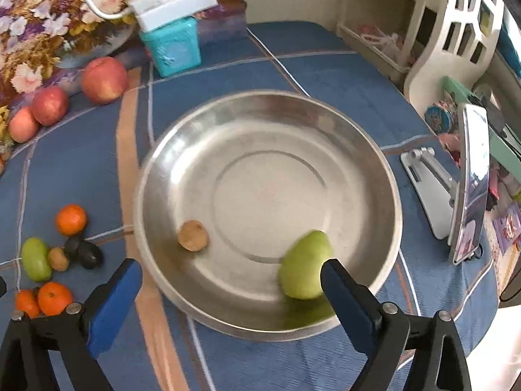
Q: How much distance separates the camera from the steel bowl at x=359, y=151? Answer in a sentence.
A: The distance from the camera to the steel bowl at x=359, y=151 comes out to 0.195 m.
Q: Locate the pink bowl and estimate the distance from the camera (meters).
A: There isn't a pink bowl in this view.
